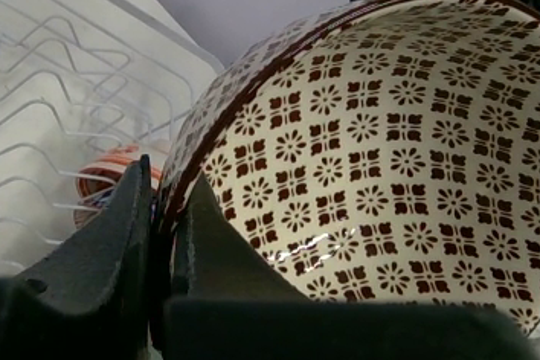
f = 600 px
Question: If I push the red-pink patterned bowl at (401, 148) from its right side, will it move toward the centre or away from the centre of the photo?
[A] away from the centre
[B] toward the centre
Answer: B

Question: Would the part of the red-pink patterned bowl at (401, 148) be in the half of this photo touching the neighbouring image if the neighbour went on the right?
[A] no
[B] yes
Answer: B

